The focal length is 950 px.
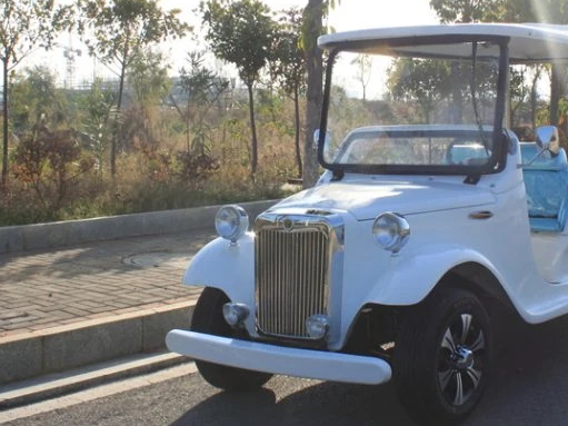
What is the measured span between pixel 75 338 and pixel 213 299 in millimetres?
1228

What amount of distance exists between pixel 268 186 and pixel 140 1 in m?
3.42

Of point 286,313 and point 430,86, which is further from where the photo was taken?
point 430,86

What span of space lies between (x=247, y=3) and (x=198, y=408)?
1074cm

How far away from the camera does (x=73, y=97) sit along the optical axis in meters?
21.6

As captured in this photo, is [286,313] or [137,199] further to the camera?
[137,199]

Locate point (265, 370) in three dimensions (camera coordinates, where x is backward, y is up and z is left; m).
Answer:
(-4.72, -0.76, 0.09)

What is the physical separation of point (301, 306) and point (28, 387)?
6.13 feet

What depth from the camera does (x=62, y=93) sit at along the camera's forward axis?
22.6 meters

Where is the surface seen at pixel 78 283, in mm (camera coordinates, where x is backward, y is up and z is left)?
(-8109, -567, 1679)

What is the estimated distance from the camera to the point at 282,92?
1612 cm

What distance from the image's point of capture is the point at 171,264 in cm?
901

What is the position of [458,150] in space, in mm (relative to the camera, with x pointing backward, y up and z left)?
(-5735, 379, -1065)

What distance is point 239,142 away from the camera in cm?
1740

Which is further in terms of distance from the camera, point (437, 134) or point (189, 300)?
point (189, 300)

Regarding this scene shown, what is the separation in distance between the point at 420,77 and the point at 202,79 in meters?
10.2

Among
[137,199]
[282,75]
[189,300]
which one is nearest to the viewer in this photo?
[189,300]

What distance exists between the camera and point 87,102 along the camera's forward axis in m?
15.4

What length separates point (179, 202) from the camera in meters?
12.0

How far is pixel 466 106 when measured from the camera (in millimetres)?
5954

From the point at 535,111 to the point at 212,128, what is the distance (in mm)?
6279

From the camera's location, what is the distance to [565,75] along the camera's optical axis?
8.30m

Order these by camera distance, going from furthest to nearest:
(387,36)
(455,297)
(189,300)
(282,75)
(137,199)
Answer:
1. (282,75)
2. (137,199)
3. (189,300)
4. (387,36)
5. (455,297)
